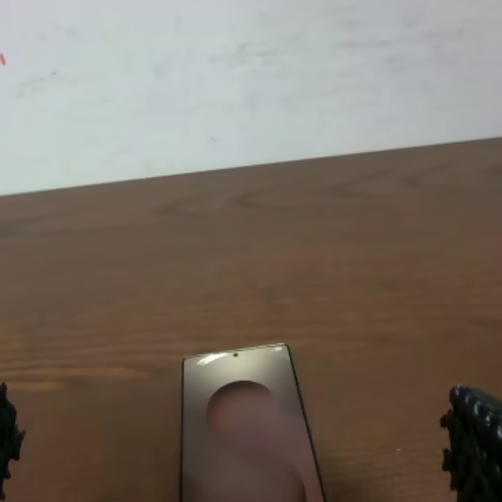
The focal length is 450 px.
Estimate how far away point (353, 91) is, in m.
0.583
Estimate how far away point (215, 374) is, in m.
0.311
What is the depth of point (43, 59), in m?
0.526
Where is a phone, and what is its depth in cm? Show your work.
Pixel: (248, 451)
Edge pixels: (181, 423), (307, 423)
Apparent span = 307 - 181 = 126 px
Physical span ≈ 7.8 cm
Distance = focal length × physical span / apparent span = 450 × 7.8 / 126 = 27.9 cm
